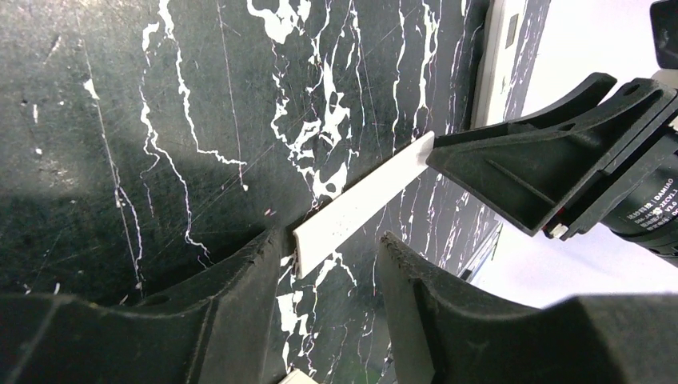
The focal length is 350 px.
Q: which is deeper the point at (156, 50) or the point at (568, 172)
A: the point at (568, 172)
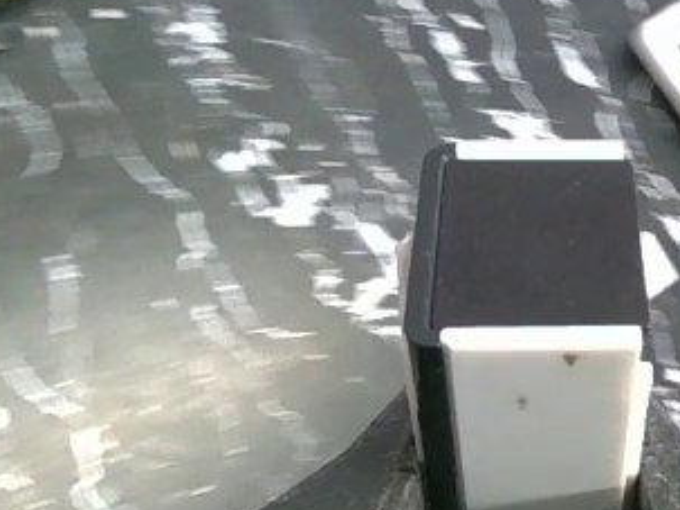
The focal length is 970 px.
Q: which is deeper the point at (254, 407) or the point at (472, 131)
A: the point at (472, 131)
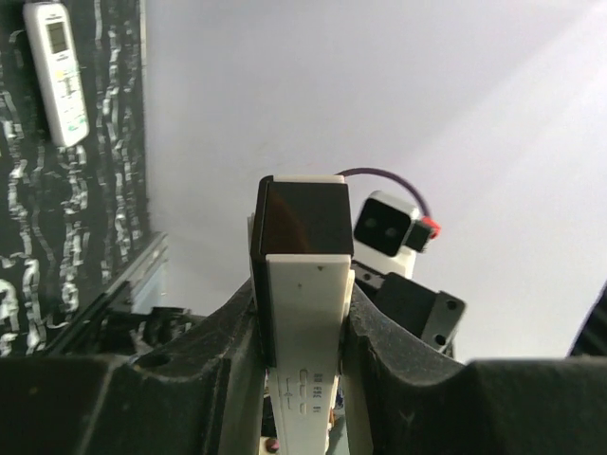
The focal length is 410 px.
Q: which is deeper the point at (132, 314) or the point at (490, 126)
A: the point at (490, 126)
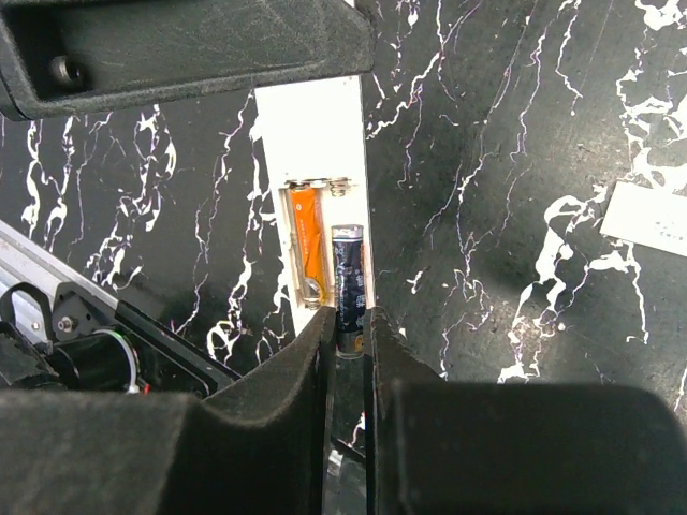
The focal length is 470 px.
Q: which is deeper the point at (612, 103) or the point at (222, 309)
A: the point at (222, 309)
